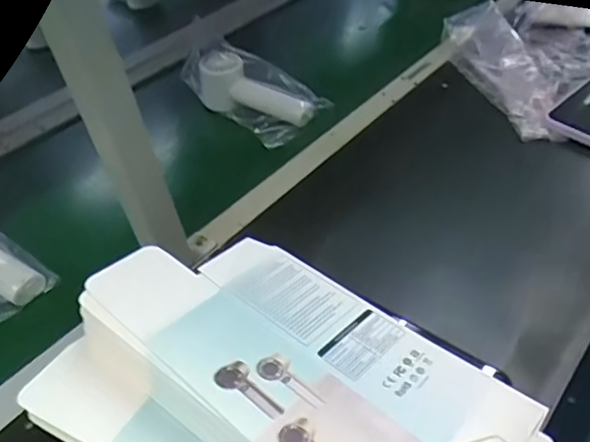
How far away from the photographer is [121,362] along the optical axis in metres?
0.361

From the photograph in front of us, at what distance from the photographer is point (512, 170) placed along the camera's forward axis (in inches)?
26.63

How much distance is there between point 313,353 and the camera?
31.2 centimetres

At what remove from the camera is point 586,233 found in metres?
0.722

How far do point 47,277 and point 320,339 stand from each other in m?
0.304

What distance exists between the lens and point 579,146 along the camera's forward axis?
1.974 ft

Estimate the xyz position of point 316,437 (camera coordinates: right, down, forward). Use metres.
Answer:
(0.010, 0.107, 0.269)

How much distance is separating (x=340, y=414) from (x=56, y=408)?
181 mm

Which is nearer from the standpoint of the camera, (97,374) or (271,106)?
(97,374)

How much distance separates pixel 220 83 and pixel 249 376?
0.490 m

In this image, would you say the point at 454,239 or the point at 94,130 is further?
the point at 454,239

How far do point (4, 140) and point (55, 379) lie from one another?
1.572ft

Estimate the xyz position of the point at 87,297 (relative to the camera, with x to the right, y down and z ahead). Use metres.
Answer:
(-0.132, 0.049, 0.348)

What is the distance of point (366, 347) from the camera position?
1.034 feet

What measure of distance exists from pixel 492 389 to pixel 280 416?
115mm

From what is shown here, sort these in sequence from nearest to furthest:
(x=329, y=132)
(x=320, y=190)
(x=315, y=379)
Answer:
(x=315, y=379) → (x=329, y=132) → (x=320, y=190)

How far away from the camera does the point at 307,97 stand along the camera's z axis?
69.9 centimetres

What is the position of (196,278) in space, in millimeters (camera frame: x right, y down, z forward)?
(-66, 39, 367)

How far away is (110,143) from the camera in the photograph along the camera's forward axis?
1.330ft

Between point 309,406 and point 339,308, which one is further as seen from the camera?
point 339,308

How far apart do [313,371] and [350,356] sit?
0.079 feet

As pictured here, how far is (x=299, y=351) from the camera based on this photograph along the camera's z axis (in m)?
0.312

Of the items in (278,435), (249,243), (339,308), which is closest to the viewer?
(278,435)
